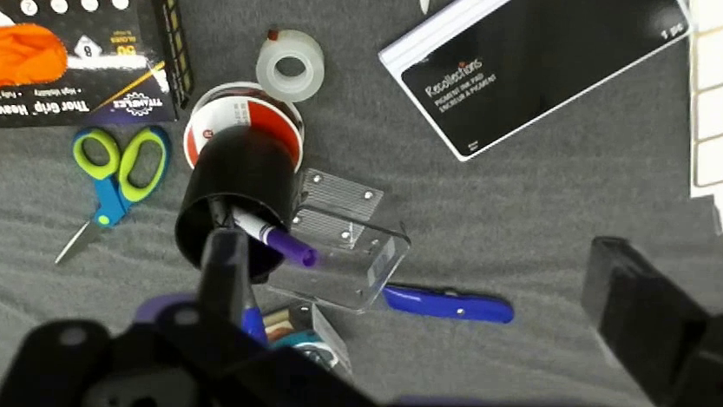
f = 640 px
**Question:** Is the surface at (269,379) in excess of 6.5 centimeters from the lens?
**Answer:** Yes.

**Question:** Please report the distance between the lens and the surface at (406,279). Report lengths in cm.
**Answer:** 65.7 centimeters.

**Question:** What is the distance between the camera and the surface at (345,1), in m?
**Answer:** 0.480 meters.

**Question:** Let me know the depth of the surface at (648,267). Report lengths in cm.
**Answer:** 14.6 centimeters.

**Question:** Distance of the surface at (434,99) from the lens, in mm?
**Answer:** 519 millimeters.

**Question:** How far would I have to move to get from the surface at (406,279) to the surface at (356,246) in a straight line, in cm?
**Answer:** 7.1 centimeters.

